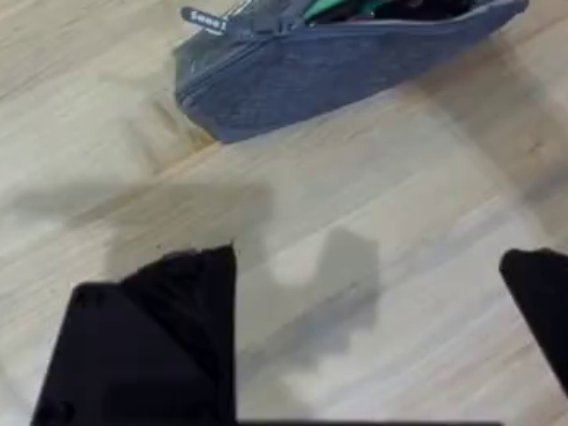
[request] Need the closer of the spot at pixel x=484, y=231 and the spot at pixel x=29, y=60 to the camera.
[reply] The spot at pixel x=29, y=60.
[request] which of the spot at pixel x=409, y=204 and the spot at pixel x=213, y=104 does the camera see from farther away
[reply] The spot at pixel x=409, y=204.
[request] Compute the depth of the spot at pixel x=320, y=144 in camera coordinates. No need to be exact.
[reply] 431 mm.
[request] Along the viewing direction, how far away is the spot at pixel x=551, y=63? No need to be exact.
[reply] 477 mm.
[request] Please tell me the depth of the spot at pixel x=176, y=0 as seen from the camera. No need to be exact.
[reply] 411 mm.
